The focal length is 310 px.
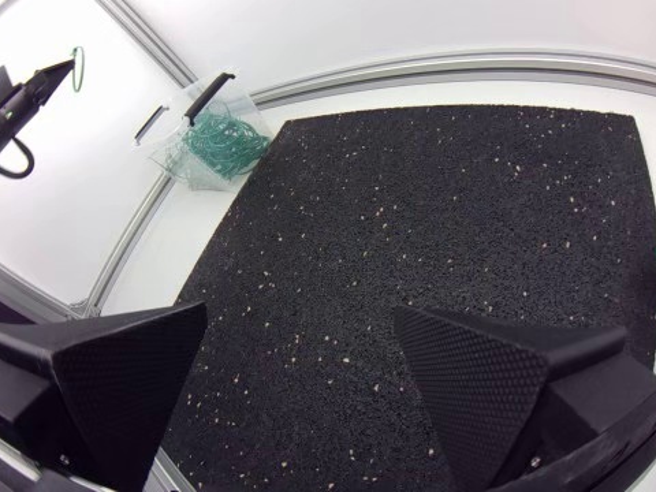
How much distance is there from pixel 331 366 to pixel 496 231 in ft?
0.669

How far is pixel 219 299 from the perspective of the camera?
40.6 centimetres

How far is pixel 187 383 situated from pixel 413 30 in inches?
25.01

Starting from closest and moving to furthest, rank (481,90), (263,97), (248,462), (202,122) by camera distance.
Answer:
(248,462)
(481,90)
(202,122)
(263,97)

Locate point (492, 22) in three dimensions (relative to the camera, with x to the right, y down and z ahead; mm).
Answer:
(259, -330, 329)

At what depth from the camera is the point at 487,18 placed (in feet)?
1.074

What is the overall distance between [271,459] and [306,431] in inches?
2.07

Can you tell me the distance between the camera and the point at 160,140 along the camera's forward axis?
41.4cm

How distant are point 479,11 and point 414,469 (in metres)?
0.561

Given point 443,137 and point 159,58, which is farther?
point 159,58

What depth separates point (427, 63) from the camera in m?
0.420

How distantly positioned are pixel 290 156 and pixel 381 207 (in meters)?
0.221

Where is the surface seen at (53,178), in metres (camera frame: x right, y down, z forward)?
(-0.659, -0.156, 0.520)

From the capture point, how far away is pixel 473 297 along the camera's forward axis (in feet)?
0.822

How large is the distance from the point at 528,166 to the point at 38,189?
3.058 feet

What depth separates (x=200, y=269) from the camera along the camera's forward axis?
46.4 cm

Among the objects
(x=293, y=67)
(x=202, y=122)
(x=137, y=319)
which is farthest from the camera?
(x=293, y=67)

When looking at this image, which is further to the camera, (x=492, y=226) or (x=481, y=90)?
(x=481, y=90)

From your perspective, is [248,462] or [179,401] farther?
[179,401]

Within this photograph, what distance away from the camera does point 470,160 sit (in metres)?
0.322

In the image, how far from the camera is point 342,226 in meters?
0.368

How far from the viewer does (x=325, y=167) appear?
1.443 feet

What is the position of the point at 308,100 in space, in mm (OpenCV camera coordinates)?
(-39, -309, 610)
